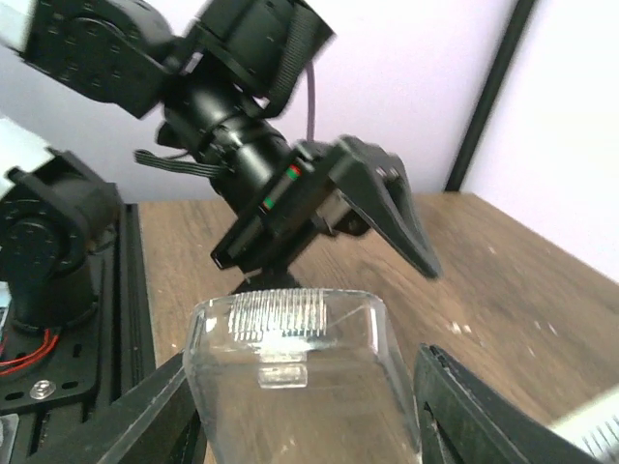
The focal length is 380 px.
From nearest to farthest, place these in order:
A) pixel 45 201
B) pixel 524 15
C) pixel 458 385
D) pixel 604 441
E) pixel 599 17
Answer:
pixel 458 385 → pixel 604 441 → pixel 45 201 → pixel 599 17 → pixel 524 15

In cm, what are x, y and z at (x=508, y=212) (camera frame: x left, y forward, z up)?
(-42.4, 79.2, 4.2)

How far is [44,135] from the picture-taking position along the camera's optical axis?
21.37 inches

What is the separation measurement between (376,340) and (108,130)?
0.616 meters

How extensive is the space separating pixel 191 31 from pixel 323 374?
231mm

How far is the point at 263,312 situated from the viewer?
0.247 feet

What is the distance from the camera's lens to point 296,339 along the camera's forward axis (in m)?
0.072

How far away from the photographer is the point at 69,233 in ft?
0.919

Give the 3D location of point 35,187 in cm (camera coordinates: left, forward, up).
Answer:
(19.1, 26.2, 3.1)

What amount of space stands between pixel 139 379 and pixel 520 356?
0.399 metres

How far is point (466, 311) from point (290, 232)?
0.345 m

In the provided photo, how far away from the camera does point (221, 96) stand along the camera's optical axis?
0.812 ft

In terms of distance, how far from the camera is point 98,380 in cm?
30.6

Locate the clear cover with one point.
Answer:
(290, 366)

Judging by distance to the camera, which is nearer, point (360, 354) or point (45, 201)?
point (360, 354)

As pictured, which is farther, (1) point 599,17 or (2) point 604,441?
(1) point 599,17

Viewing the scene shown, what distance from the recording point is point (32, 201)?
26.3 centimetres

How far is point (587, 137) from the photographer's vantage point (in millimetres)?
644
